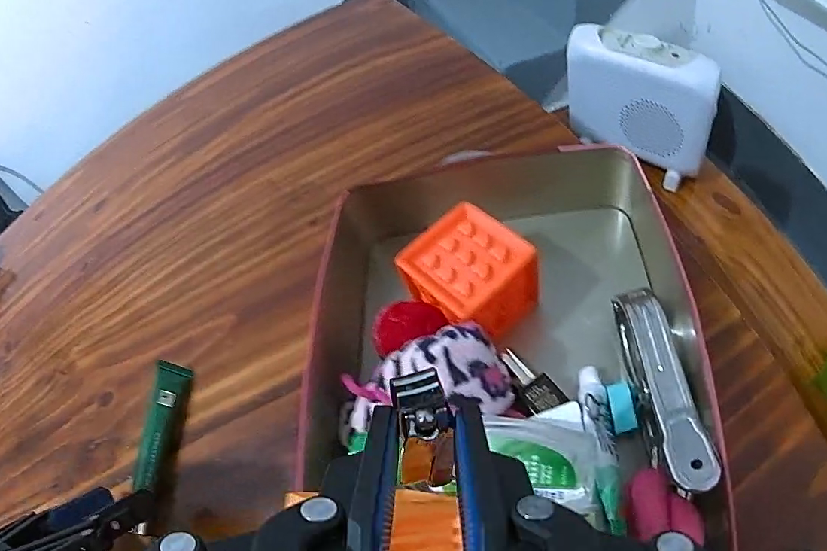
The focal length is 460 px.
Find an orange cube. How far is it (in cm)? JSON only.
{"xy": [470, 270], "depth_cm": 22.8}
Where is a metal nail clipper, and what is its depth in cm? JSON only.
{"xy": [421, 398], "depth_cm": 12.9}
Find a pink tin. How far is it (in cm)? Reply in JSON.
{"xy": [658, 217], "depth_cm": 20.9}
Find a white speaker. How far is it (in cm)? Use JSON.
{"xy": [643, 105], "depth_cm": 57.2}
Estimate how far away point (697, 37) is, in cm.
101.0
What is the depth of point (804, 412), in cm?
18.8
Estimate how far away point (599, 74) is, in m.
0.575
